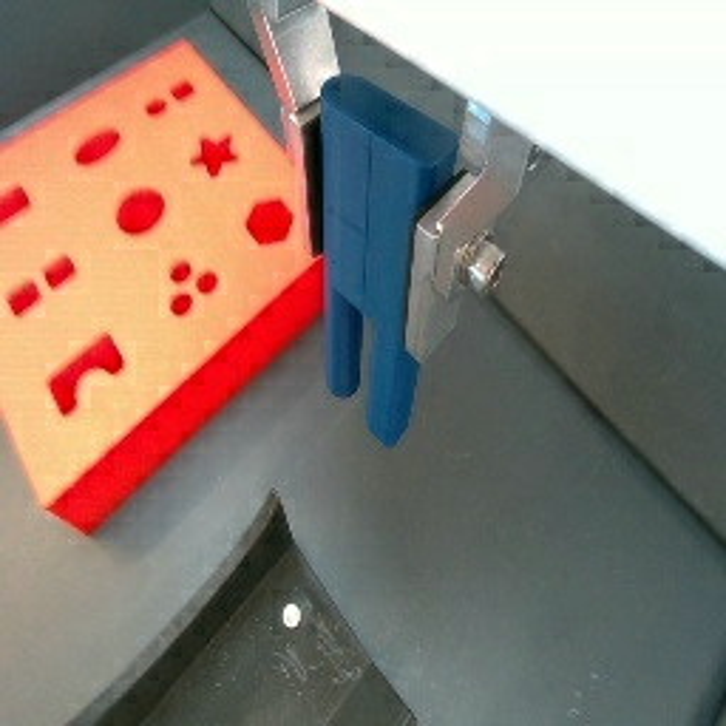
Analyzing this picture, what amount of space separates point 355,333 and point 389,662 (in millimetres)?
169

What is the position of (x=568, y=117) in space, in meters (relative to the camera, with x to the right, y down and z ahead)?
(0.032, -0.027, 0.065)

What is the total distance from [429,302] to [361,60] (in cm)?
34.0

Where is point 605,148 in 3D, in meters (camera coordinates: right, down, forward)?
(0.036, -0.023, 0.063)

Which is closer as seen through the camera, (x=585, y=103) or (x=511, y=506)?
(x=585, y=103)

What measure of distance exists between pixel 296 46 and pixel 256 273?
0.632 ft

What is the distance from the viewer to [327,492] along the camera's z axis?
29.8 cm

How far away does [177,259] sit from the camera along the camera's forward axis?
305mm

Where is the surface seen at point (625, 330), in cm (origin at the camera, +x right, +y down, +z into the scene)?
(18.7, -1.7, 30.3)

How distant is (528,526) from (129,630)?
10.05 inches

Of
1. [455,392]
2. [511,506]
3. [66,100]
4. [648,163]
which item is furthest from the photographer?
[66,100]

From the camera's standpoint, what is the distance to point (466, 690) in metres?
0.255

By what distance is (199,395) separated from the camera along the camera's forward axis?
292mm

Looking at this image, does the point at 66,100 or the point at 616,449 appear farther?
the point at 66,100

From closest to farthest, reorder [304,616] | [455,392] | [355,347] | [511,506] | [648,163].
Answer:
[648,163] → [355,347] → [304,616] → [511,506] → [455,392]

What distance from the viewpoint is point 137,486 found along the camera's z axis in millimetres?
294

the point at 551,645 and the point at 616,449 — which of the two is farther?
the point at 616,449

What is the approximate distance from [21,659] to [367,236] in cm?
28.3

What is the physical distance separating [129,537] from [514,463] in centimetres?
26.0

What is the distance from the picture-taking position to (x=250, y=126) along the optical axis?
1.173ft

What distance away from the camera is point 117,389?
0.267 meters

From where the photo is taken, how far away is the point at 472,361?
338 mm

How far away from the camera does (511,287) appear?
0.343 m
